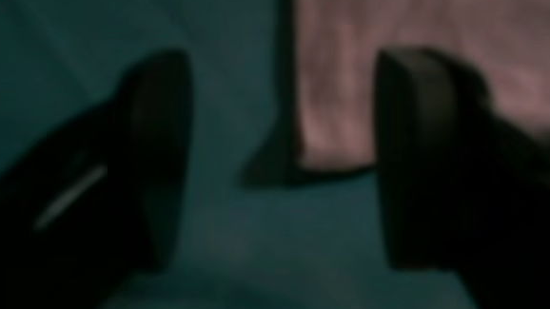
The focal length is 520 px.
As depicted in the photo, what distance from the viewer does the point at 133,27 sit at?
0.544ft

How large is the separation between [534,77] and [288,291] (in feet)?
0.346

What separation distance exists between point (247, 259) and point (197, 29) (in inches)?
2.91

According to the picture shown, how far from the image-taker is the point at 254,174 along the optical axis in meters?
0.160

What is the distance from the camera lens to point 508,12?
16.9 centimetres

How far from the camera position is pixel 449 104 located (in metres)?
0.082

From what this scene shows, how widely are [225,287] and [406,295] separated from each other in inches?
2.15

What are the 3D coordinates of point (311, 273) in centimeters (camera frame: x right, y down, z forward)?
(1.1, 3.6, 15.7)

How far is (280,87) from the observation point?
0.539 ft

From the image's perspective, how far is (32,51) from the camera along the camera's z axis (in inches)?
6.45

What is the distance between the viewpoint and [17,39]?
6.47 inches

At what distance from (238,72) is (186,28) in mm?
22

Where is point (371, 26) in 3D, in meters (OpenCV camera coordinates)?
(0.032, -0.042, 0.167)

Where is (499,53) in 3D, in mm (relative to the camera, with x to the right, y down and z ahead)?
(75, -34, 167)

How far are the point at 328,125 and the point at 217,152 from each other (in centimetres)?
3.6

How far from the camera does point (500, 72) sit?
16.6 cm

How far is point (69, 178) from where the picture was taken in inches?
2.92
